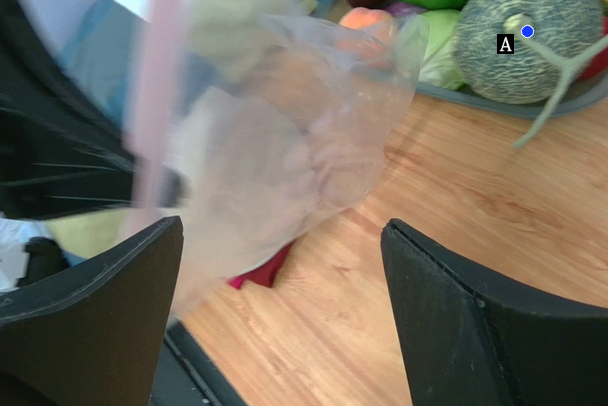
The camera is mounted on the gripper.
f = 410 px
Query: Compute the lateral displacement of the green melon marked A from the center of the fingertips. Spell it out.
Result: Right: twenty-one centimetres.
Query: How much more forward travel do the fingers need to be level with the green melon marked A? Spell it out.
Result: Twenty-three centimetres.
